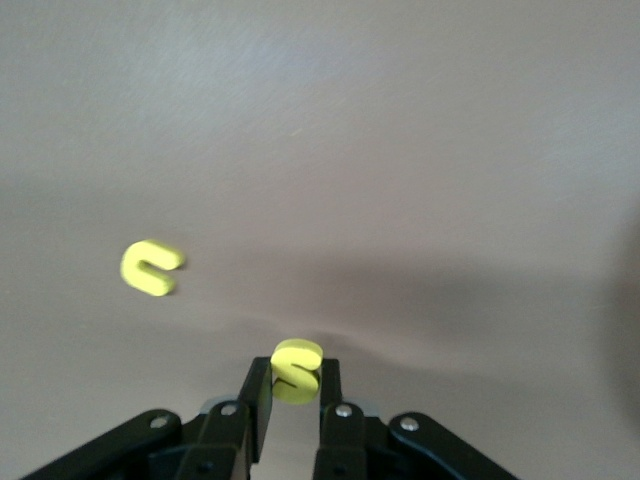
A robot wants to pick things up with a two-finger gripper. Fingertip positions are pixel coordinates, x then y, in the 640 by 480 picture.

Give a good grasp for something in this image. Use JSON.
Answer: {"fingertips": [[150, 321], [159, 205]]}

